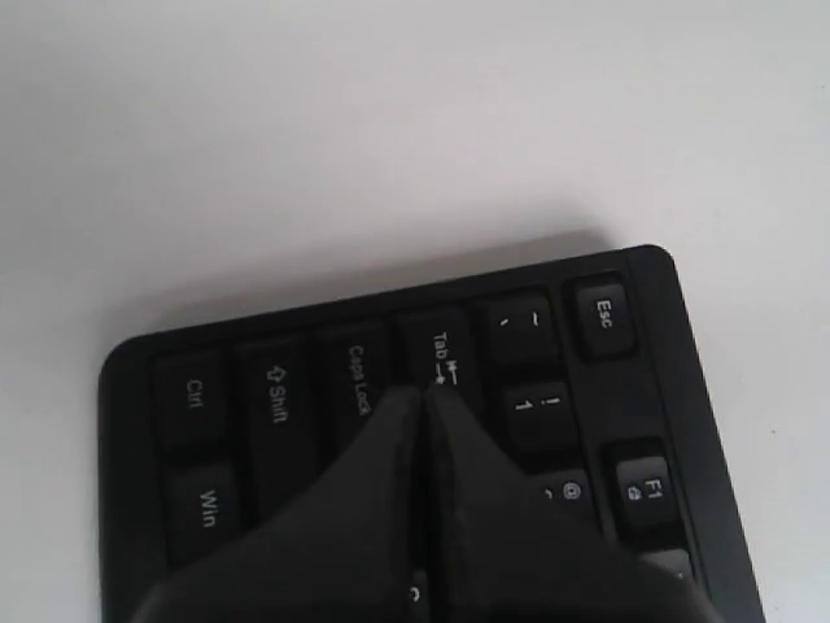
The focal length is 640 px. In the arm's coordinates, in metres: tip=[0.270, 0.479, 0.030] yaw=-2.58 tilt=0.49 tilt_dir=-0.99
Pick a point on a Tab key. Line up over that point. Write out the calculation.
Tab key: at (442, 351)
Where the gripper would land: (417, 439)
Gap right in the image ≈ 0.004 m
Gap up in the image ≈ 0.022 m
Image right, in the arm's axes = (cos(yaw), sin(yaw)) = (cos(-2.58), sin(-2.58)) = (-0.846, -0.533)
Image up, in the arm's axes = (-sin(yaw), cos(yaw)) = (0.533, -0.846)
Move = gap right × image right + gap up × image up = 0.004 × (-0.846, -0.533) + 0.022 × (0.533, -0.846) = (0.008, -0.021) m
Target = tip + move = (0.270, 0.479) + (0.008, -0.021) = (0.278, 0.458) m
Length of the move = √(0.008² + (-0.021)²) = 0.022 m
Already lined up (within 0.02 m)? 0.022 ≥ 0.02, so no
